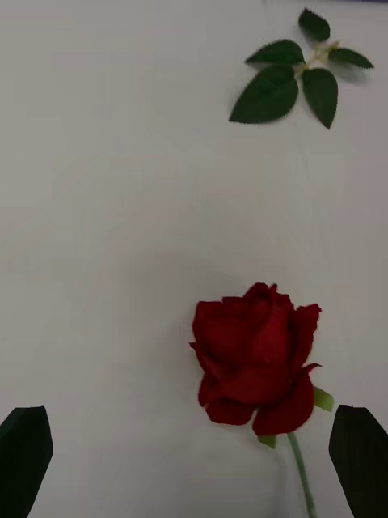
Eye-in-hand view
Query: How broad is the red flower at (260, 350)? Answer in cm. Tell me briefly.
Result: For the red flower at (260, 350), the width is 6.3 cm.
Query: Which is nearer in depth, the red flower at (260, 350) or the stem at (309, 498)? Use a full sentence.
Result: In the depth comparison of the red flower at (260, 350) and the stem at (309, 498), the closer one is the red flower.
